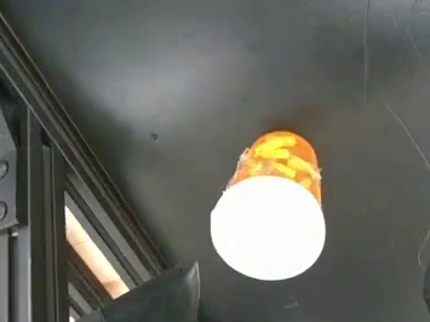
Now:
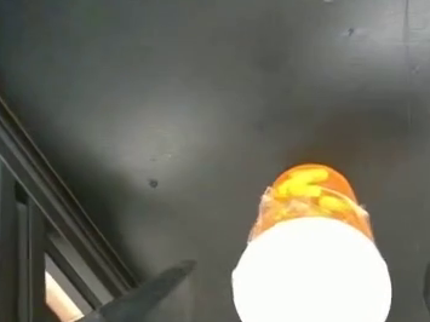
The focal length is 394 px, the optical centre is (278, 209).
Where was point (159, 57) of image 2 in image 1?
[163, 32]
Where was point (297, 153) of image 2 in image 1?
[273, 120]
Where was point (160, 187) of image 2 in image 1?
[159, 139]
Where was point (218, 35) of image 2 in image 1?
[213, 18]
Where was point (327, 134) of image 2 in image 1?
[298, 108]
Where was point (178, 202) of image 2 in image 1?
[173, 154]
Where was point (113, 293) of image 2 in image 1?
[114, 221]
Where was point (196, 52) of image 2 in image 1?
[194, 31]
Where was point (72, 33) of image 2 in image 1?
[90, 5]
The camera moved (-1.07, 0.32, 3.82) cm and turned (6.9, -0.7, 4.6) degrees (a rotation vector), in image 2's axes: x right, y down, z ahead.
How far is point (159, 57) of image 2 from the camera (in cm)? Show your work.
Match in image 1: (163, 32)
Lens distortion: small
Corrected for the turn = (163, 32) rotated by (-6.9, 0.7, -4.6) degrees = (162, 96)
Parallax in y = 96 - 57 = 39 px
Pixels from centre = 96 - 209 = -113 px
Depth = (focal length * move down - pixels from centre * move ahead) / parallax = (394 * 0.32 - (-113) * 3.82) / 39 = (126.08 - (-431.66)) / 39 = 557.74 / 39 = 14.3 cm
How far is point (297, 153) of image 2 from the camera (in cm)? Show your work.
Match in image 1: (273, 120)
Lens distortion: small
Corrected for the turn = (273, 120) rotated by (-6.9, 0.7, -4.6) degrees = (273, 169)
Parallax in x = 273 - 297 = -24 px
Pixels from centre = 273 - 278 = -5 px
Depth = (focal length * move right - pixels from centre * move ahead) / parallax = (394 * (-1.07) - (-5) * 3.82) / (-24) = (-421.58 - (-19.1)) / (-24) = -402.48 / (-24) = 16.8 cm
